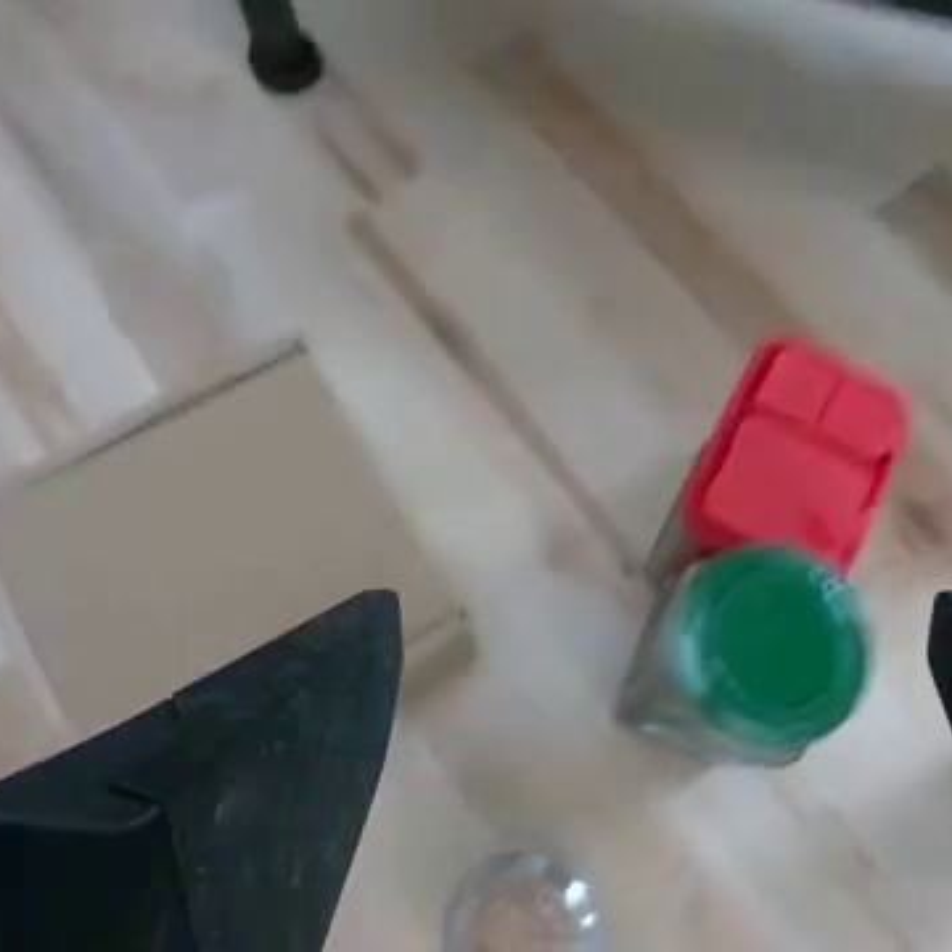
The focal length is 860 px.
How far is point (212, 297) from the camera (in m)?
0.32
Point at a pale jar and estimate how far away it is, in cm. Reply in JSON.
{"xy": [516, 908], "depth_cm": 21.3}
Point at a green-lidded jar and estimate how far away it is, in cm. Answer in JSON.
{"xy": [757, 649], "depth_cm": 18.6}
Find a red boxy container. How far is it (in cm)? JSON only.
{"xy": [789, 453], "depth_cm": 22.9}
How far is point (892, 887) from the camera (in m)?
0.27
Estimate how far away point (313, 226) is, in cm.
33.4
